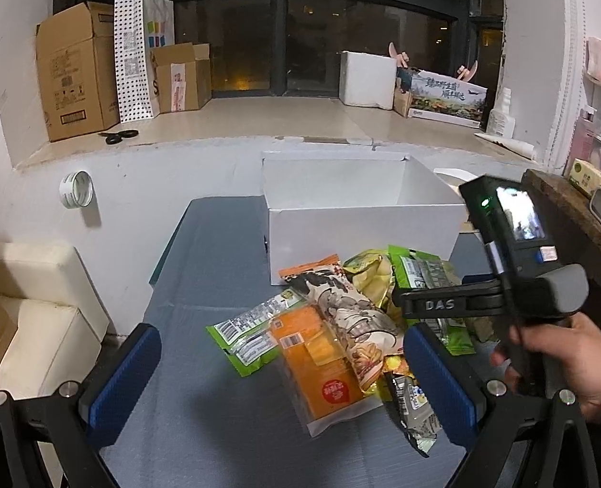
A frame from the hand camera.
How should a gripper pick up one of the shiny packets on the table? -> Grip it gently so the packaging doesn't tear and the contents aren't crushed.
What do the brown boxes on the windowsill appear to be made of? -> Cardboard
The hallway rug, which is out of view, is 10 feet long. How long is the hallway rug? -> The hallway rug is 10 feet long.
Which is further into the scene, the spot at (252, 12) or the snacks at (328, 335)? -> The spot at (252, 12), it's more distant.
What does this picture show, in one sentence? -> A gripper faces a dark table holding several colorful packets and an open white box, with a hand holding a black device on the right and a windowsill behind.
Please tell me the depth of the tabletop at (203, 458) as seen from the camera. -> 207 millimeters, roughly.
